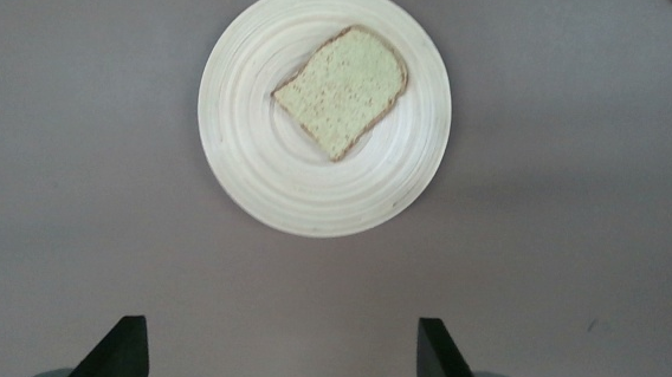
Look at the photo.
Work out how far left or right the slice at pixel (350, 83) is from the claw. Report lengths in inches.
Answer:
Right 2 inches
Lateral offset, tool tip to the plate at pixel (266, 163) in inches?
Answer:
Left 2 inches
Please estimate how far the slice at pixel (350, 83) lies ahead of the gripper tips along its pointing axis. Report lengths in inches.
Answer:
16 inches
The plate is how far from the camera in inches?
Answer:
23 inches
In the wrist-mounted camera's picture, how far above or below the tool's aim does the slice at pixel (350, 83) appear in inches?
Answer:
Up 5 inches
